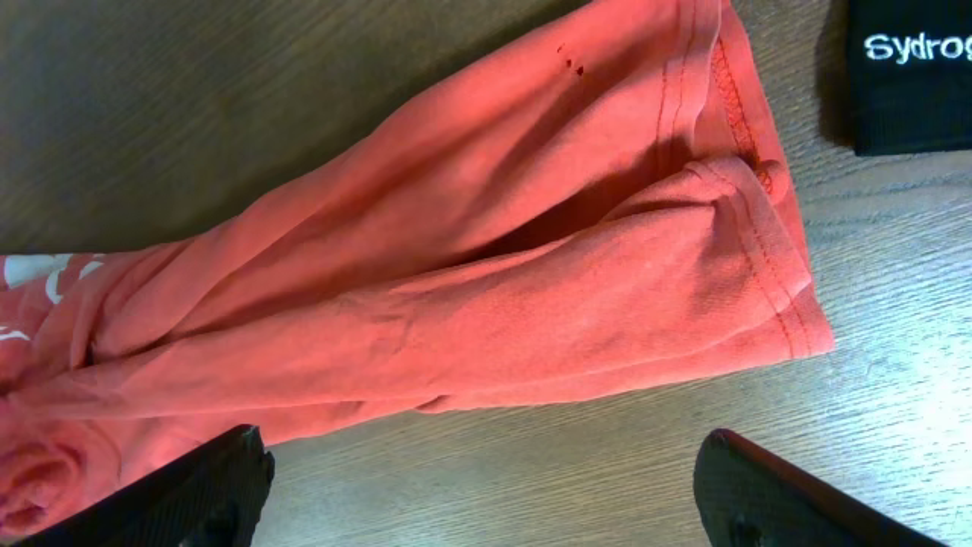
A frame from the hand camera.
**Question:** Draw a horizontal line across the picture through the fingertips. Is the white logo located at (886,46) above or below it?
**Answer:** Above

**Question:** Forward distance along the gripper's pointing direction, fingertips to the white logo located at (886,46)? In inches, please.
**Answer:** 4.5in

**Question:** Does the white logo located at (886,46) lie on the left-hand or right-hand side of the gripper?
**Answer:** Right

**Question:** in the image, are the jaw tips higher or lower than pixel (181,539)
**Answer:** Higher

